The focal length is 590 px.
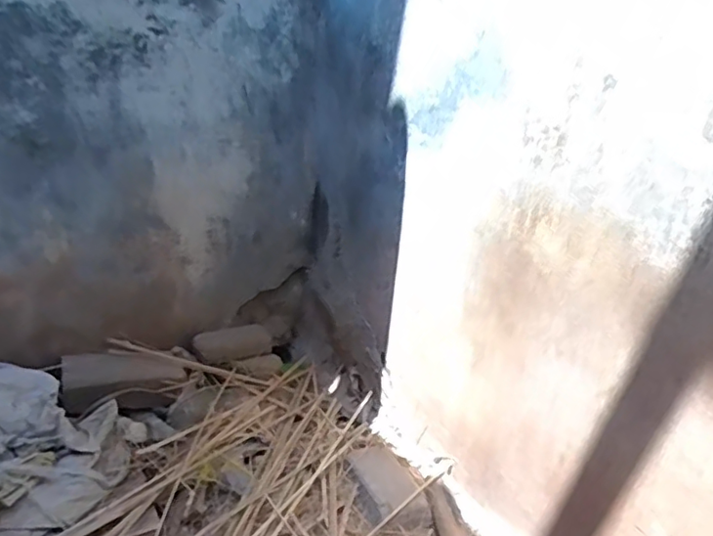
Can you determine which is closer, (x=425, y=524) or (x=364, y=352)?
(x=425, y=524)

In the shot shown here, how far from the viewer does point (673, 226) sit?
2.499 ft

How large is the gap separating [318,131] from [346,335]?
0.533 m

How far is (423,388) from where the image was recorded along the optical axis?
53.51 inches

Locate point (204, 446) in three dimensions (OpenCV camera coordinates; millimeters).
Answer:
(-332, 390, 1280)

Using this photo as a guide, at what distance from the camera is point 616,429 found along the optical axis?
35.08 inches

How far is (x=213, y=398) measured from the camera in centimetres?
144.3

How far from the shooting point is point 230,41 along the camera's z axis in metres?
1.346

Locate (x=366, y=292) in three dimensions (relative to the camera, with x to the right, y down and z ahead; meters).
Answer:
(0.026, 0.064, 1.487)

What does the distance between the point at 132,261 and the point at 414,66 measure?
806 mm

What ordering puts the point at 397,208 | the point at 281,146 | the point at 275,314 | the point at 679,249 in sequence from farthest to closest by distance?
1. the point at 275,314
2. the point at 281,146
3. the point at 397,208
4. the point at 679,249

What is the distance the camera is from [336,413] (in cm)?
146.8

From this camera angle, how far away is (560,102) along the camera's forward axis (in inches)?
34.75

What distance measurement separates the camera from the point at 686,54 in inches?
28.09

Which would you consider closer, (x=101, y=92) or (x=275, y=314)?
(x=101, y=92)

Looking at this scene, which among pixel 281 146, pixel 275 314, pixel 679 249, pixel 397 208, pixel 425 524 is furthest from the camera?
pixel 275 314

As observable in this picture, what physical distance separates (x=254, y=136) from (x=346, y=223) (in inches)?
12.39

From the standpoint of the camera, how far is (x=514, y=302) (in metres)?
1.036

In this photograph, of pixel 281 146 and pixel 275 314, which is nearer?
pixel 281 146

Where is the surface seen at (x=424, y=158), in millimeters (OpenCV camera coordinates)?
(136, -217, 1189)

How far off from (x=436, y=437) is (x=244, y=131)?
0.868m

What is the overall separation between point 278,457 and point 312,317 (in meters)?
0.553

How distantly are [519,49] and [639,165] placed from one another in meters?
0.282
